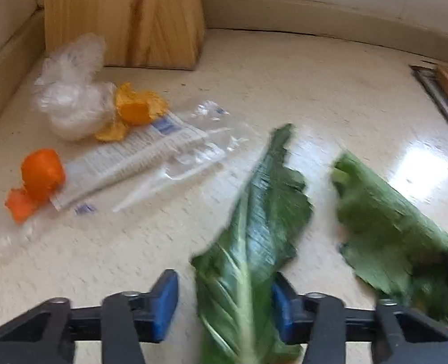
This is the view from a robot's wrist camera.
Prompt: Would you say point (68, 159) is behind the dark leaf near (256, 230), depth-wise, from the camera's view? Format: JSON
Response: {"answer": true}

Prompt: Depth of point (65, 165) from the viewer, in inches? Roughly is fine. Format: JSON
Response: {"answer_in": 8}

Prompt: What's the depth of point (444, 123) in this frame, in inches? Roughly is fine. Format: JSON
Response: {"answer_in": 11}

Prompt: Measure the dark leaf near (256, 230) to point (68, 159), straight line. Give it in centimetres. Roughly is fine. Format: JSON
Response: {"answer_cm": 15}

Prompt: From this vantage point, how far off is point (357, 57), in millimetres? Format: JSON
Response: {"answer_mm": 349}

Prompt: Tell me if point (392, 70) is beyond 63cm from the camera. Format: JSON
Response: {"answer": false}

